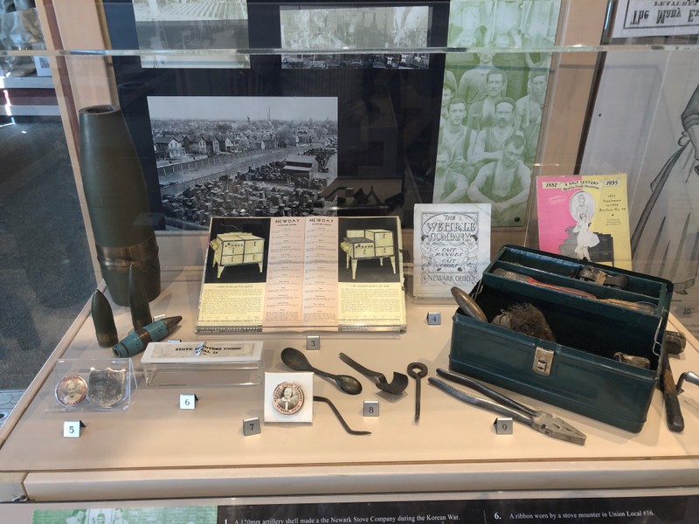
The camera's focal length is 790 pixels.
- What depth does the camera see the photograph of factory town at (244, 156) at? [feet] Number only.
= 4.8
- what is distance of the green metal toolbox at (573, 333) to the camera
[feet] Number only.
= 4.2
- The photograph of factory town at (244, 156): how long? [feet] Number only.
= 1.1
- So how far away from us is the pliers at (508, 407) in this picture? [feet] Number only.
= 3.9
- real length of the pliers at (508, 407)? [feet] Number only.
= 0.8
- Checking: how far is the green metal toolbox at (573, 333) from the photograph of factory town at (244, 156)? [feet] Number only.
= 2.2
